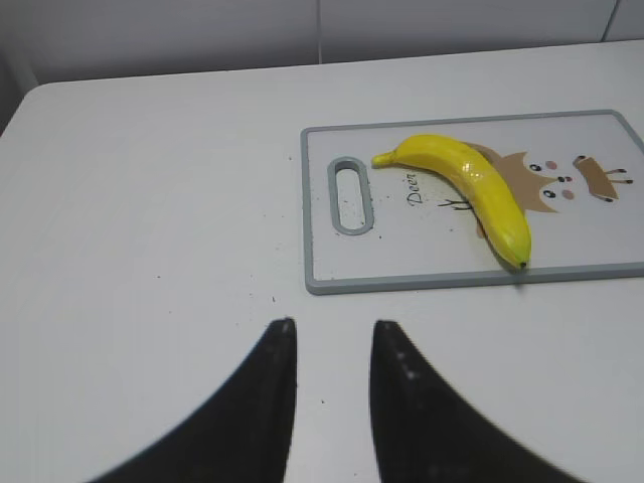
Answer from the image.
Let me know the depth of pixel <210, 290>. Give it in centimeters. Roughly 41.4 cm.
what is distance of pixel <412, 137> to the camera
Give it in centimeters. Roughly 49.8 cm.
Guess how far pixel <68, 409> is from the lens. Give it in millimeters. Roughly 350 mm.
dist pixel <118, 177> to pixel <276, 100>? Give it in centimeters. Roughly 20.5 cm.
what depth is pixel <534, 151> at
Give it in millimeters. Roughly 514 mm.
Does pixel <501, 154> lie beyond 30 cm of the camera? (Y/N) Y.
